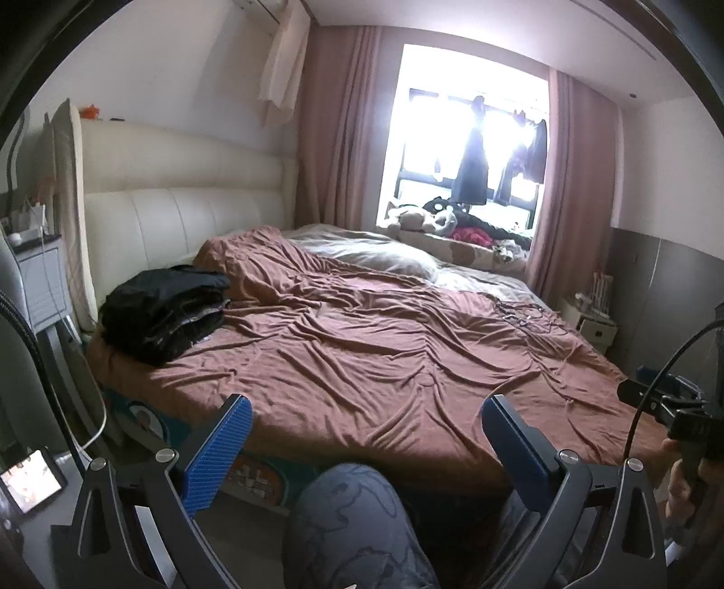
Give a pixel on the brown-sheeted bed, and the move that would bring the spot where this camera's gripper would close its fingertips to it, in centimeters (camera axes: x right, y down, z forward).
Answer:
[385,363], offset (5.1, 8.1, 52.7)

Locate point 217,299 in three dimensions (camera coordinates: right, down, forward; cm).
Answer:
(-35.9, -3.7, 61.7)

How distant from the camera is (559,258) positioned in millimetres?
1618

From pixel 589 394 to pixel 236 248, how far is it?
125.6 centimetres

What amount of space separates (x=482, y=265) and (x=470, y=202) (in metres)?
0.574

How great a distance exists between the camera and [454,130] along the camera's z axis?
6.382 feet

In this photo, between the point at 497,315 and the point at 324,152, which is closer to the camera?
the point at 497,315

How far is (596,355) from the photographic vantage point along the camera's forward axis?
79.1 centimetres

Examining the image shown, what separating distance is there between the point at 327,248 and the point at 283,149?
0.887m

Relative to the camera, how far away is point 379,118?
1587 mm

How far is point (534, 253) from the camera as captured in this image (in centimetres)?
169.5

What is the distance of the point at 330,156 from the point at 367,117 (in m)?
0.385

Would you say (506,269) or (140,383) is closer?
(140,383)

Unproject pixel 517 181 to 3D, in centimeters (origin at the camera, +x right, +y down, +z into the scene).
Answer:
(142.9, -123.8, 209.7)

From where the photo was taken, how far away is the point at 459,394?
0.575m

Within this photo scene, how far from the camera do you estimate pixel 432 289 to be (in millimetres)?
1232

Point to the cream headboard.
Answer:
(180, 217)

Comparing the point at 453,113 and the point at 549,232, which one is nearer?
the point at 549,232

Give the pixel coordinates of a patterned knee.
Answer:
(357, 517)

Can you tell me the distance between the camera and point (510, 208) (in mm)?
2300
